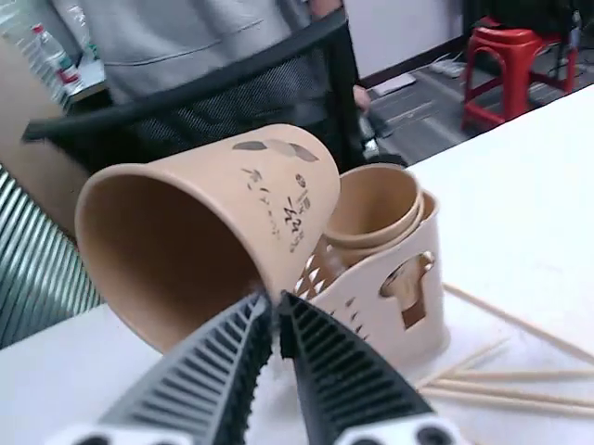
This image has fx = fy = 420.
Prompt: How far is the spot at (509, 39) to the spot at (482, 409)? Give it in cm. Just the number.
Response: 136

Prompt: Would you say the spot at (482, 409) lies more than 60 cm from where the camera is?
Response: no

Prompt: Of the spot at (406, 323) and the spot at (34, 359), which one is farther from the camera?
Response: spot at (34, 359)

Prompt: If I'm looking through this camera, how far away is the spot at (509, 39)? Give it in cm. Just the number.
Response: 133

